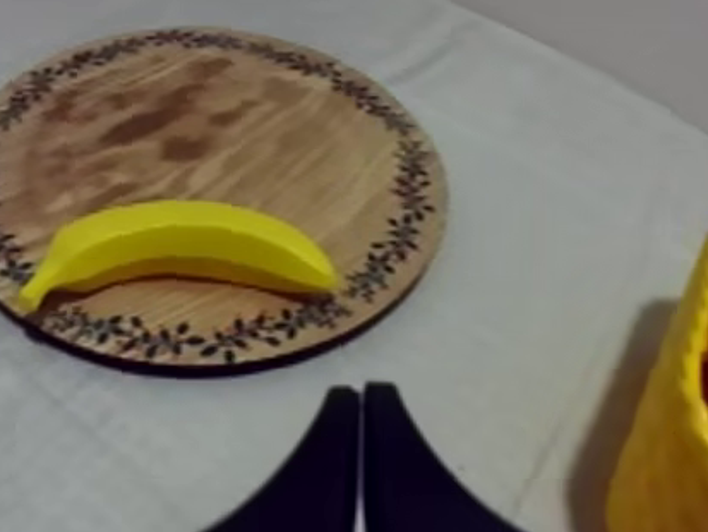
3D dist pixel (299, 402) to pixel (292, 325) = 3.7 centimetres
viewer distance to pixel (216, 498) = 26.0 centimetres
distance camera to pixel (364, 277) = 34.3 centimetres
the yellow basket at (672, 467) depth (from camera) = 22.1 centimetres
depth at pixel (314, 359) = 31.7 centimetres
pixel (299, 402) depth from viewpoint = 29.9 centimetres
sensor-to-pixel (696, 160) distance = 52.9 centimetres
